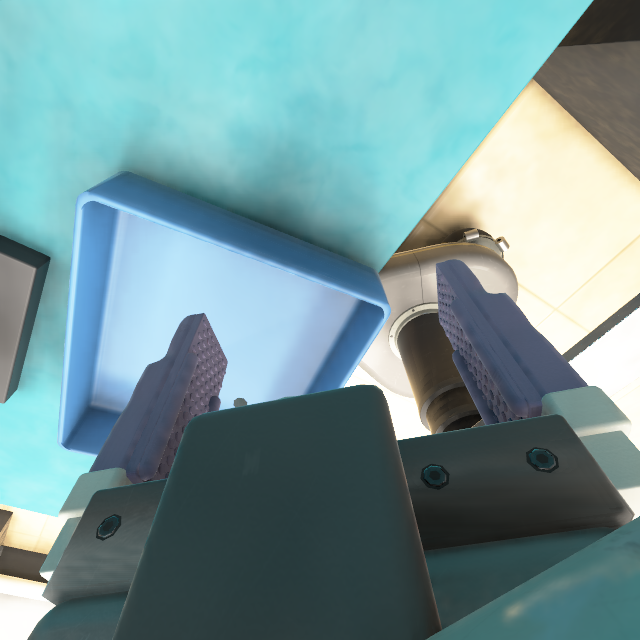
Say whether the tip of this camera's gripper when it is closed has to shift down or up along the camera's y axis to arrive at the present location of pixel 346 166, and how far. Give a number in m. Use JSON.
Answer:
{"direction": "up", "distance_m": 0.102}

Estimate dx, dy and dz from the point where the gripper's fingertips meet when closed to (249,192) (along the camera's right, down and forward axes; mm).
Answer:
(-51, -87, 101)

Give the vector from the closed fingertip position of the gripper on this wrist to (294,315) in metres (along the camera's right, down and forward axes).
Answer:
(-0.023, -0.002, 0.154)

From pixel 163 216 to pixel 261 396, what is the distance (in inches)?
7.99

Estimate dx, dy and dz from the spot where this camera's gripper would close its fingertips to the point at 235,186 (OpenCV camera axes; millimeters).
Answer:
(-60, -90, 99)

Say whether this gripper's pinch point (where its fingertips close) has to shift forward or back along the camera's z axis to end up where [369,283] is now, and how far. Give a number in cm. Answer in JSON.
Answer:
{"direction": "forward", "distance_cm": 10.5}

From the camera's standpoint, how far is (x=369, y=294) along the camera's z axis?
0.816 ft

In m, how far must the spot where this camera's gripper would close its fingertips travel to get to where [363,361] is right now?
0.891

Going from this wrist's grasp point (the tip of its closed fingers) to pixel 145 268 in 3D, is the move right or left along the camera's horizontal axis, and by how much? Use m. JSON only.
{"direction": "left", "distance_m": 0.134}

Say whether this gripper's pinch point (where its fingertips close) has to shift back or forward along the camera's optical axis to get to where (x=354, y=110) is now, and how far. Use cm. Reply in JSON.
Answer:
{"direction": "forward", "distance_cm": 7.5}

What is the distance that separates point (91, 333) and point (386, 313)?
229 millimetres

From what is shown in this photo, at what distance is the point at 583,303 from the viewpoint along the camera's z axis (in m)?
1.262

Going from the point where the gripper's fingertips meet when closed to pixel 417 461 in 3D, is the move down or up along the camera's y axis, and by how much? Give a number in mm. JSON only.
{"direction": "down", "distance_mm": 27}

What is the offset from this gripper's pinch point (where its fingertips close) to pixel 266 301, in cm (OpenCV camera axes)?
(-4.5, -1.3, 14.6)

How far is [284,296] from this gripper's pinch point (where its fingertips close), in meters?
0.148

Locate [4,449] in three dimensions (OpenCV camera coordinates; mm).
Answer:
(-340, 140, 403)

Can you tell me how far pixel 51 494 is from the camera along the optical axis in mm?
452

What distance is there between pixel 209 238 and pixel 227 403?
198mm

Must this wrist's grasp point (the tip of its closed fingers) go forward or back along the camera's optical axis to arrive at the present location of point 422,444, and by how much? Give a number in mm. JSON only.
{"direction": "back", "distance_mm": 88}

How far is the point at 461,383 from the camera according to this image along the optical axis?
2.378 ft
